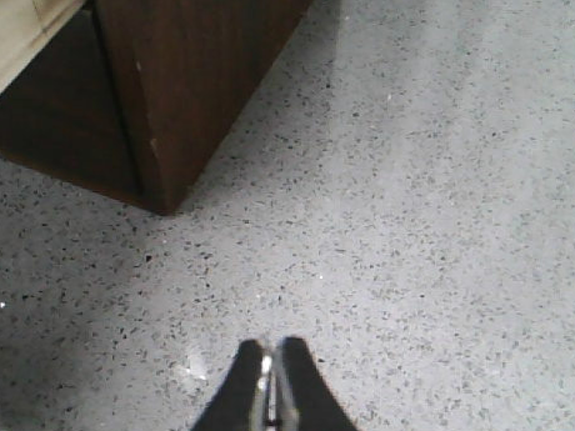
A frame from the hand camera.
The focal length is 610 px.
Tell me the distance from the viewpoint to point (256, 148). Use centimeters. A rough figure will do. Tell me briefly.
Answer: The camera is 32 cm from point (256, 148).
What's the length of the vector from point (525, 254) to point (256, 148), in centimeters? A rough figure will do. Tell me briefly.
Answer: Around 14 cm.
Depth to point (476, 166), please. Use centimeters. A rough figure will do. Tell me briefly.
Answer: 31 cm.
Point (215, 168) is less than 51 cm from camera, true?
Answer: Yes.
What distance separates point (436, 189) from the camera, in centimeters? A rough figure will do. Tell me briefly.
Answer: It's roughly 31 cm from the lens.
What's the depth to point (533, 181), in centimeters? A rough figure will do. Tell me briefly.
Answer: 31 cm.
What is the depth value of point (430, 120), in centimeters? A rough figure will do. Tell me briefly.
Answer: 33 cm from the camera.
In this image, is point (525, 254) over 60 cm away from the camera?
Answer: No.
